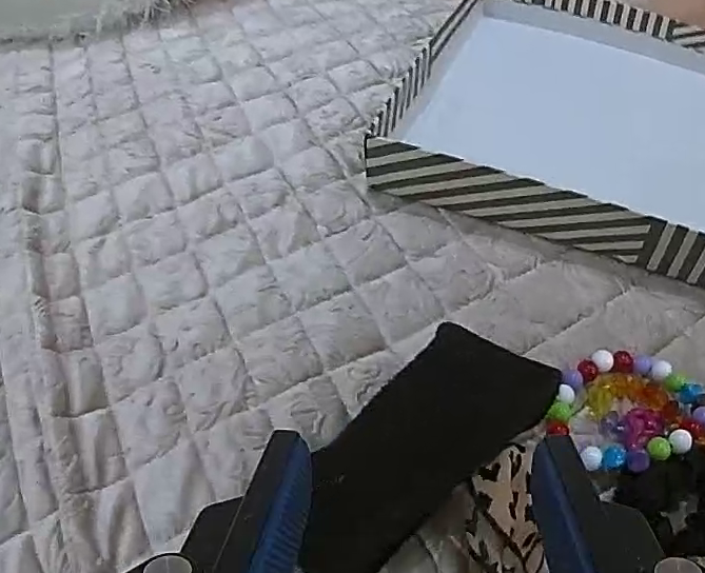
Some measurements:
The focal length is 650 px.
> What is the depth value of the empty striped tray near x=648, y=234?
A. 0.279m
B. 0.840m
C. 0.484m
A
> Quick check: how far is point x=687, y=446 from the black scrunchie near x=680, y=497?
0.020m.
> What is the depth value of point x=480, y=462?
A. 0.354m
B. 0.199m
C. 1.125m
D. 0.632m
B
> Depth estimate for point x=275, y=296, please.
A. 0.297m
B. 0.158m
A
